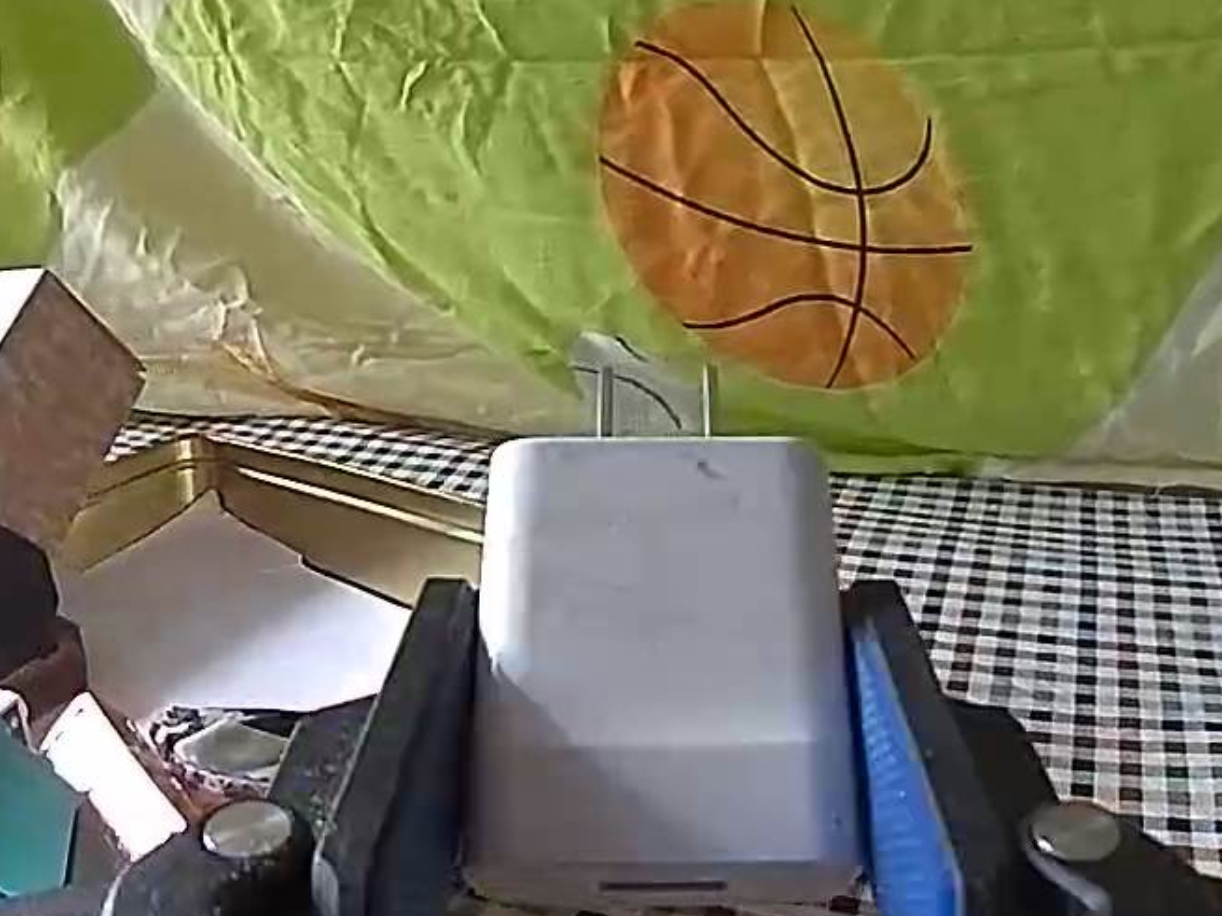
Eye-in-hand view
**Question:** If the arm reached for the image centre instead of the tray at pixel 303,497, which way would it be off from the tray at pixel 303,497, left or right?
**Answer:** right

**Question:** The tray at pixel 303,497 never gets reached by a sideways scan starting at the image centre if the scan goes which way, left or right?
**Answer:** right

